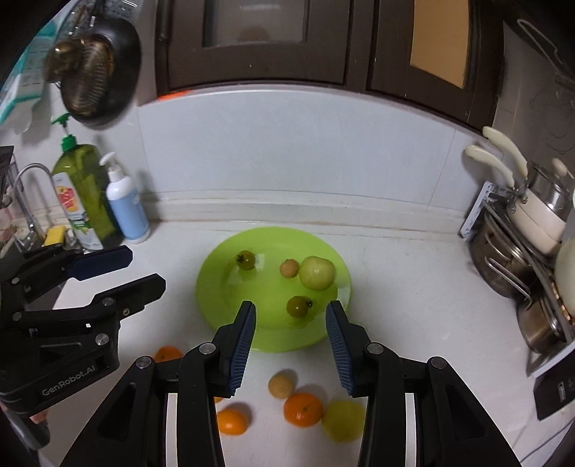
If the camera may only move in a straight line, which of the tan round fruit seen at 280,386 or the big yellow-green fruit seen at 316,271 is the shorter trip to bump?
the tan round fruit

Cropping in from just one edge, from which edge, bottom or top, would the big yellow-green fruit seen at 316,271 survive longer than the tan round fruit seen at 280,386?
bottom

